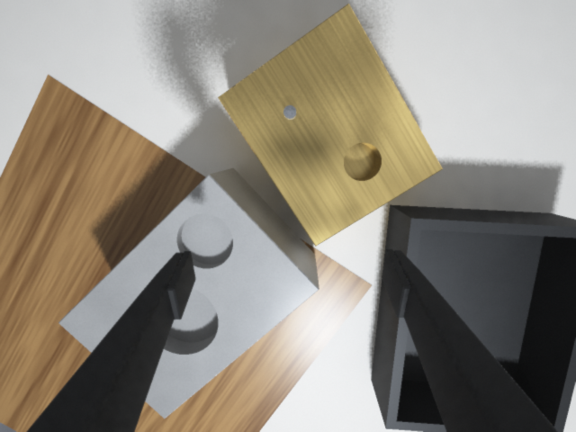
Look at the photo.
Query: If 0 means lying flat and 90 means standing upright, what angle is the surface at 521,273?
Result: 0 deg
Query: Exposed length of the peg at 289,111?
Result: 0.7 centimetres
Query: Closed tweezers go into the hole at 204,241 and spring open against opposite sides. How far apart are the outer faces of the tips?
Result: 2.8 centimetres
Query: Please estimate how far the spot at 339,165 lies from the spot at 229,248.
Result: 7.0 centimetres
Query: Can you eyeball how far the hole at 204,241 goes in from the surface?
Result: 0.6 centimetres
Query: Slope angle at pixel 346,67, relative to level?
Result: 0 deg
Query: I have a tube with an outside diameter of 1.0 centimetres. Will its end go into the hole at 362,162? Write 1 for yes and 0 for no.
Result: 1
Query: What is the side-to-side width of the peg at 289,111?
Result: 0.6 centimetres
